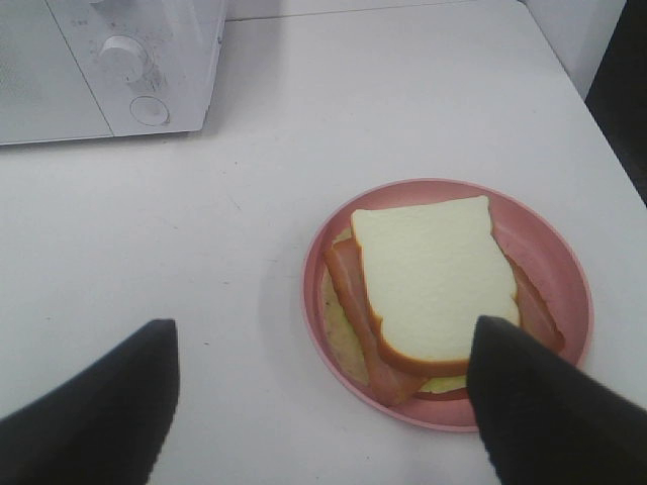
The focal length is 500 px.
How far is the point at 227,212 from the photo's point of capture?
1.546 feet

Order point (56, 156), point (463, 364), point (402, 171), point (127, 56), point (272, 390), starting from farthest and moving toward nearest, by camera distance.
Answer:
point (56, 156) → point (402, 171) → point (127, 56) → point (272, 390) → point (463, 364)

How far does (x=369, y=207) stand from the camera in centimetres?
42.9

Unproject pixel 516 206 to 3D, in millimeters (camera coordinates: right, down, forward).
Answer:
(157, -14, 413)

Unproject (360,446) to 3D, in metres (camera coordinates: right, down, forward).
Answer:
(0.024, 0.146, 0.332)

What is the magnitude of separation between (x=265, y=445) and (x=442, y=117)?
368mm

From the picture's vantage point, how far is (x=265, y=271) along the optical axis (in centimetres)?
42.5

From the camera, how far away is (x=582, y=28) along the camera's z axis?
541 mm

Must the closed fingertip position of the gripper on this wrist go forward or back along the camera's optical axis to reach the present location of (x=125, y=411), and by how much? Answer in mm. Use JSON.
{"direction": "back", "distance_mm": 30}

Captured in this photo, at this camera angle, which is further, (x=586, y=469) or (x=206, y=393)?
(x=206, y=393)

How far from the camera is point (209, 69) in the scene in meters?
0.555

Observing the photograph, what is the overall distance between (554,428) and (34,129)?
558 millimetres

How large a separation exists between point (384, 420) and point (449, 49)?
0.459m

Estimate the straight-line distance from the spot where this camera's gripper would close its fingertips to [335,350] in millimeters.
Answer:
255

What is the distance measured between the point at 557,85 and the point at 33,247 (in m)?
0.557

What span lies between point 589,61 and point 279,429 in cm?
50.4

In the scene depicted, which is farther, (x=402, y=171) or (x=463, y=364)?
(x=402, y=171)

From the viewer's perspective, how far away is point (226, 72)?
618 mm

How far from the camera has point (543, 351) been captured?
0.099 meters

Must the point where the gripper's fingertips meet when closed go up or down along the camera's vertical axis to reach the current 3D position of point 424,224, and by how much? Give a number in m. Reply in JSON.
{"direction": "up", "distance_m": 0.030}

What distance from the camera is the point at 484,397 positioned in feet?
0.367

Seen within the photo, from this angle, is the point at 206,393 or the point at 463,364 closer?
the point at 463,364

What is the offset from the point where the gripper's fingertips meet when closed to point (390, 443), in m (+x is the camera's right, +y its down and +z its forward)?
(0.044, 0.112, 0.212)

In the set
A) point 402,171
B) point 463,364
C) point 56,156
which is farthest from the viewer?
point 56,156

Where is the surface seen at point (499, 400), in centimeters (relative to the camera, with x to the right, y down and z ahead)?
(3.6, 3.6, 10.4)

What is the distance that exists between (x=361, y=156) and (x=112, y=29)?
0.818ft

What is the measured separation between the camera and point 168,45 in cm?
44.6
